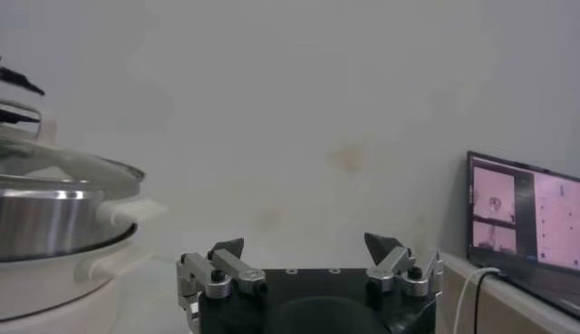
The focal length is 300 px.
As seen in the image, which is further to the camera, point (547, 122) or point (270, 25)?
point (547, 122)

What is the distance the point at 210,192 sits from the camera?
0.684 meters

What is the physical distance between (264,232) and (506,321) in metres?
0.475

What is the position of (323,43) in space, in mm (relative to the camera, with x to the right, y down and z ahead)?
(72, -304, 700)

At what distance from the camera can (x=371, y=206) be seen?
72.3 centimetres

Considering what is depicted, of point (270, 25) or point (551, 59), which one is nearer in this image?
point (270, 25)

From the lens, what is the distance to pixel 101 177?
1.090 ft

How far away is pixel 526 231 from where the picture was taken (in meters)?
0.686

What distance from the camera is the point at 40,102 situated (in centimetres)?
64.0

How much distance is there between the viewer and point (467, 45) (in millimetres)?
740

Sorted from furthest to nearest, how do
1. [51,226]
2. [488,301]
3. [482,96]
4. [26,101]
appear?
[482,96], [26,101], [488,301], [51,226]

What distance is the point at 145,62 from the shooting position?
2.165ft

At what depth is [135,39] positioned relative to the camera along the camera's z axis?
0.656 metres

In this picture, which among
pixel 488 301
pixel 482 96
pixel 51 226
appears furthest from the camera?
pixel 482 96

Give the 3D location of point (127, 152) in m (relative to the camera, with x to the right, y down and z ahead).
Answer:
(-0.368, -0.046, 0.663)

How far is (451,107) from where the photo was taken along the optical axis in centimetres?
73.9

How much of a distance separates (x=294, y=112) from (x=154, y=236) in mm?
426

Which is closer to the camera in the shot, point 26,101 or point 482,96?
point 26,101

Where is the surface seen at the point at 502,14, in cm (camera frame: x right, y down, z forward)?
(53.3, -40.1, 74.8)

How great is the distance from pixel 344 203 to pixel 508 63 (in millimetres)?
556

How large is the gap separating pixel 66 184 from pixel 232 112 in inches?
17.19

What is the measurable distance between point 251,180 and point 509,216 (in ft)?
1.995

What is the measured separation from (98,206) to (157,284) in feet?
1.021
